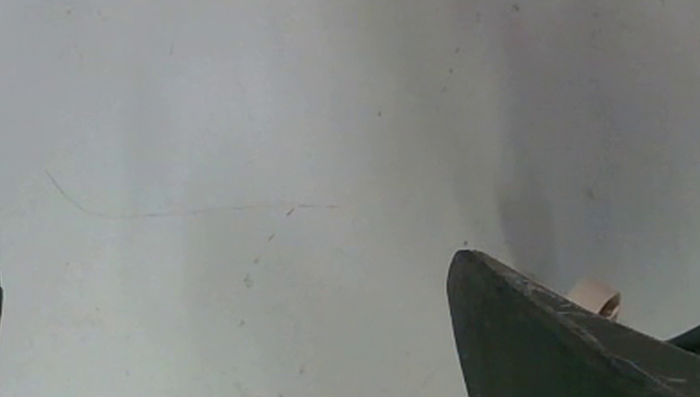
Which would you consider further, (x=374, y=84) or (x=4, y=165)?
(x=374, y=84)

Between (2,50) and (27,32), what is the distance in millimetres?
19

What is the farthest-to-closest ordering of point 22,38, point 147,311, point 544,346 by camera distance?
1. point 22,38
2. point 147,311
3. point 544,346

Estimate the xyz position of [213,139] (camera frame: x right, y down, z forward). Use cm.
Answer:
(-8.0, -3.4, 43.6)

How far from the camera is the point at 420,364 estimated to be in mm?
411

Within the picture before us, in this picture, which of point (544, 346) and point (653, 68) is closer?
point (544, 346)

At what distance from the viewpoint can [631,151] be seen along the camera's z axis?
0.491 meters

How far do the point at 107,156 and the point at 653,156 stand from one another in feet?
1.075

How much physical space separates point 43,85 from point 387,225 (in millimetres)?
217

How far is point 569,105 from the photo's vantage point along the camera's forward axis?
1.625 ft

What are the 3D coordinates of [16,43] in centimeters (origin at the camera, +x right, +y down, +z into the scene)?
(-20.2, -9.4, 43.5)

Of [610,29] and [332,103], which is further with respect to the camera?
[610,29]

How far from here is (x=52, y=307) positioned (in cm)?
38.1

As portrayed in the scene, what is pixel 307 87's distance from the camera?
18.21 inches

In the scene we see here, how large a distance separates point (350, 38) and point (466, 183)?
0.117 meters

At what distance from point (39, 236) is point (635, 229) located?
0.339 metres

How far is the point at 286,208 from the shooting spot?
429mm

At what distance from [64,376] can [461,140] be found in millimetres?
263

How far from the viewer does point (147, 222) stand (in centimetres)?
40.9

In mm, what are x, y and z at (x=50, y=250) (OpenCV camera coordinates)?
(-161, 28, 391)

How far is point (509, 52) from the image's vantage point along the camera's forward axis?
50.3cm

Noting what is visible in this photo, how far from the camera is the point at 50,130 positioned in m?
0.418

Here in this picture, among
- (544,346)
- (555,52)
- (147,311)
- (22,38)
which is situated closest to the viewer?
(544,346)
